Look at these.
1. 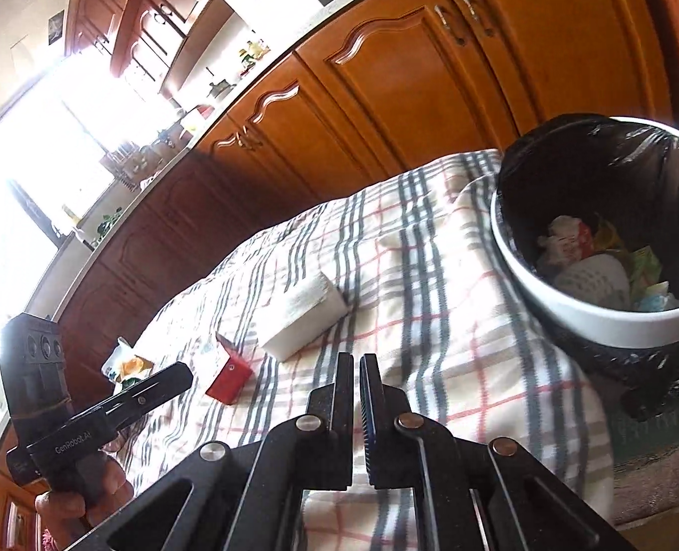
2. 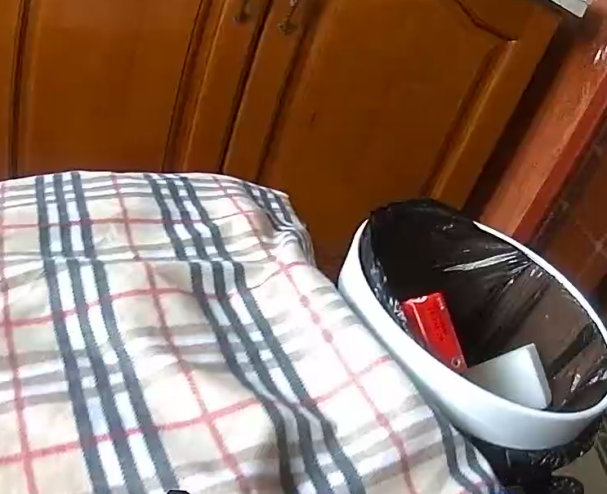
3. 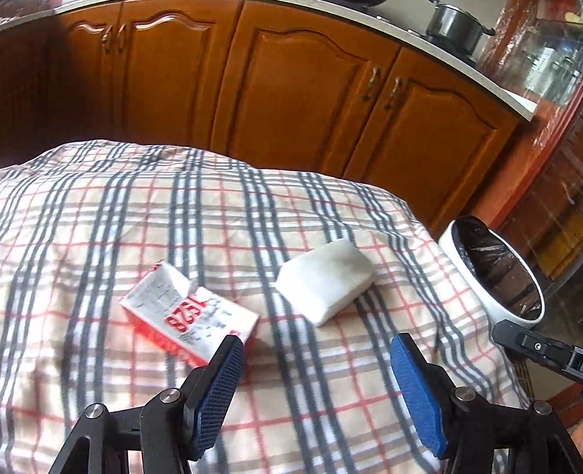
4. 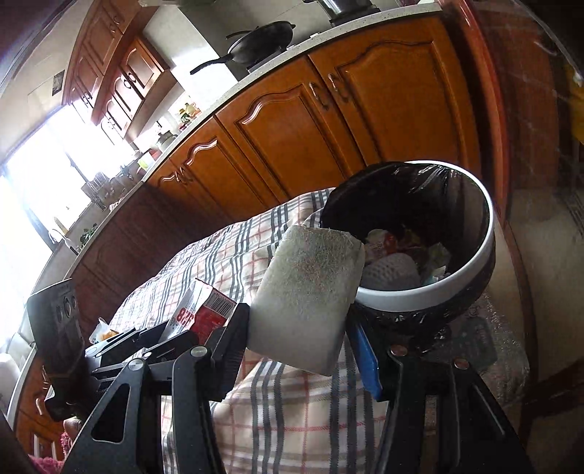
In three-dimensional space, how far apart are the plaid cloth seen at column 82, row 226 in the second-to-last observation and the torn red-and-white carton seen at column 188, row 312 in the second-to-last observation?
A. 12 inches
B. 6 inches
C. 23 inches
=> B. 6 inches
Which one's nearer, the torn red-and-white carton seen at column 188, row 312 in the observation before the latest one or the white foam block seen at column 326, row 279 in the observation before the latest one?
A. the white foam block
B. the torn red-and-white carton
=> B. the torn red-and-white carton
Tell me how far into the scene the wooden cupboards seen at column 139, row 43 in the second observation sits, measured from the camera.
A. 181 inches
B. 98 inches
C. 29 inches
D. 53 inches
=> C. 29 inches
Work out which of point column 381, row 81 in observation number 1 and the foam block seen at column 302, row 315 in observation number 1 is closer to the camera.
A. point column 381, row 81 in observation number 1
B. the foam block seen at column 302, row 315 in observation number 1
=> B. the foam block seen at column 302, row 315 in observation number 1
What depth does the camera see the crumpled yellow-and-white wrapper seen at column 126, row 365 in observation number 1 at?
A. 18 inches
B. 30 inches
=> A. 18 inches
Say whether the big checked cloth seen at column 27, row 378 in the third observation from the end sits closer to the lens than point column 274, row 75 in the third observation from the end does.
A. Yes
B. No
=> A. Yes
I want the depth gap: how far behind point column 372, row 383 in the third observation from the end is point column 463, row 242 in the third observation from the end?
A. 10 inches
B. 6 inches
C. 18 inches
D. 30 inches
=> B. 6 inches
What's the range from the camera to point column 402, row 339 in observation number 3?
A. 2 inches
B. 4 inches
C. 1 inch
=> B. 4 inches
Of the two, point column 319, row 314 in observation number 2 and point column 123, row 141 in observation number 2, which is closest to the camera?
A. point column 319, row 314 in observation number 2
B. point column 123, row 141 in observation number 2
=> A. point column 319, row 314 in observation number 2
